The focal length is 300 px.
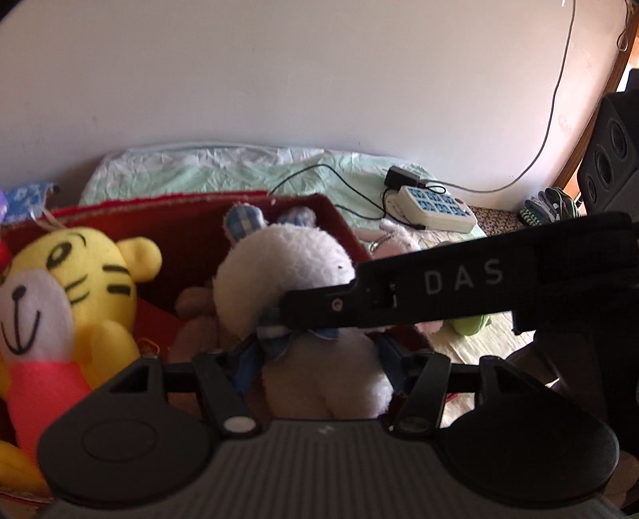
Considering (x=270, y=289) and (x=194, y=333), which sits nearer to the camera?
(x=270, y=289)

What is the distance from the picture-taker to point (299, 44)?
43.7 cm

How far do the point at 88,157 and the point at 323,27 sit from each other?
51.8cm

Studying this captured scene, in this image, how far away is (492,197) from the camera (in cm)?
100.0

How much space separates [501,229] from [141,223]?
3.580ft

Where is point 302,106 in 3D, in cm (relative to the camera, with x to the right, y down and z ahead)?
(-5.4, -32.5, 53.9)

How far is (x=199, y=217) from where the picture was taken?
0.208 meters

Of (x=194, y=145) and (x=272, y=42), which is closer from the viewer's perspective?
(x=272, y=42)

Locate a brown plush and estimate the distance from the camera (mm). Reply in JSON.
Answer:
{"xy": [196, 311], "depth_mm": 193}

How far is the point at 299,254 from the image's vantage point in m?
0.142

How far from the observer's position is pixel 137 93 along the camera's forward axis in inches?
15.07

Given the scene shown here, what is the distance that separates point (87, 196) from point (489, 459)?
20.55 inches

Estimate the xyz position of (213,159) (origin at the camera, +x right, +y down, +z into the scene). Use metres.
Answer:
(-0.209, -0.194, 0.487)

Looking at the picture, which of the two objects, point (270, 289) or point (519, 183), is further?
point (519, 183)

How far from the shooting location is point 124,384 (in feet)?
0.232

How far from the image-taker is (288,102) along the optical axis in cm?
52.1

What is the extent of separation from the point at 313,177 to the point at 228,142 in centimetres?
19.3

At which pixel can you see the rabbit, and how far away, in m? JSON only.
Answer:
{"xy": [288, 263], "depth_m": 0.139}

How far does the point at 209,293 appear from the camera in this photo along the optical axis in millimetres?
207
